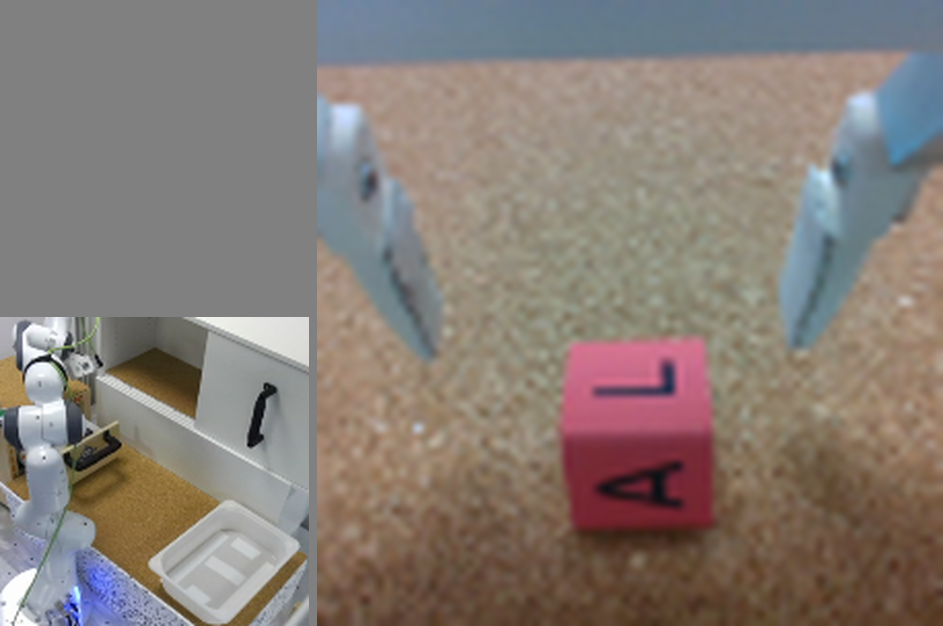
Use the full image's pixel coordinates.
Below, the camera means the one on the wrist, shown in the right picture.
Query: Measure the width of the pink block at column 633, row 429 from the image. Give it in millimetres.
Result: 32 mm
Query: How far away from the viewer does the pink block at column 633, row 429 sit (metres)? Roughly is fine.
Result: 0.18 m
